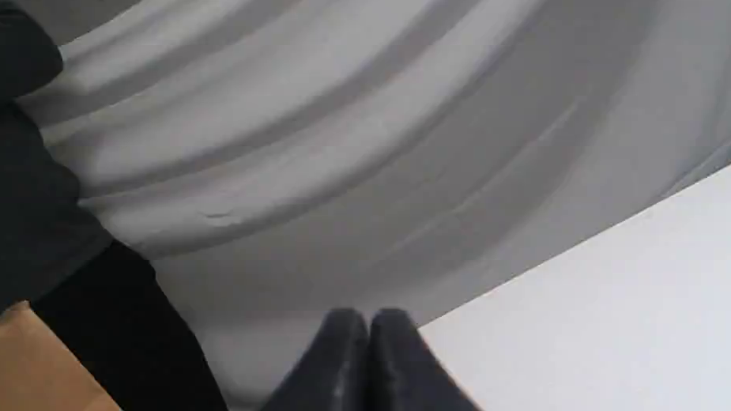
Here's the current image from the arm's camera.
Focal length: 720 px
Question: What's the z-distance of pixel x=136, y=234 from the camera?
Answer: 117.3 cm

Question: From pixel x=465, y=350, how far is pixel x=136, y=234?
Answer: 71.7 cm

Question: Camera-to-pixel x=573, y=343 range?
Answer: 54.9 cm

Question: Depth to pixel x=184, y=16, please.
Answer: 113.3 cm

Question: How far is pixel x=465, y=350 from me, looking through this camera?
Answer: 62.7 cm

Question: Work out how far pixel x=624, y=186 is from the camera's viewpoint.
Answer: 120.5 cm

